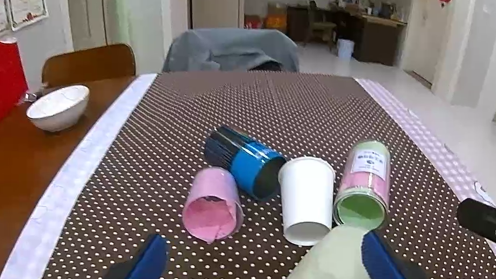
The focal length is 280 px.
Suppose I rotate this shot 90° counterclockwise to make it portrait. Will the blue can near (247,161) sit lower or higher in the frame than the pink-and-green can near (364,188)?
lower
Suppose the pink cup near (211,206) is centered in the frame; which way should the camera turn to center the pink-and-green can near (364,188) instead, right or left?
right
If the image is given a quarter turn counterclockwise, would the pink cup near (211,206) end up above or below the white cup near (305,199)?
below
